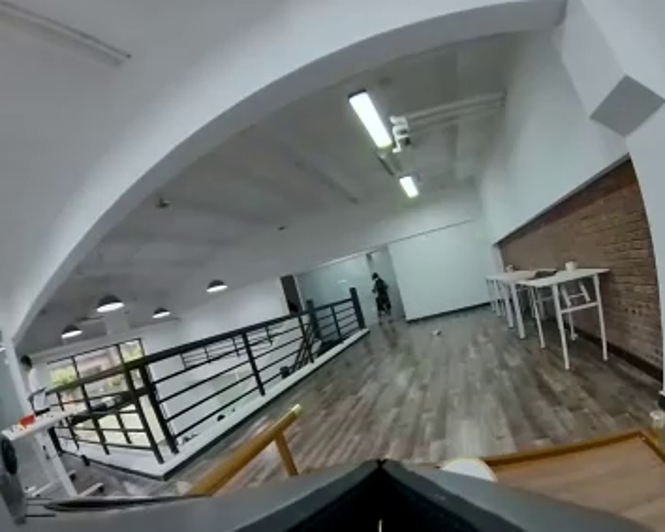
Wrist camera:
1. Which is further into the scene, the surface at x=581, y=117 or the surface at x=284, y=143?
surface at x=284, y=143
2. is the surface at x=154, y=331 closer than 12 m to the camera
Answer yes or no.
yes
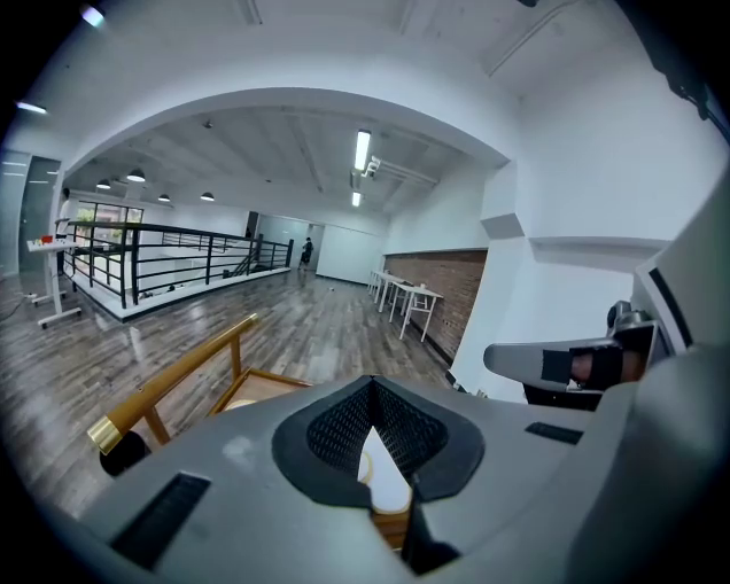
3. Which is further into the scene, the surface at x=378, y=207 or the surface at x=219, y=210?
surface at x=378, y=207
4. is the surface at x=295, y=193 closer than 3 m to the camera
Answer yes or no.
no
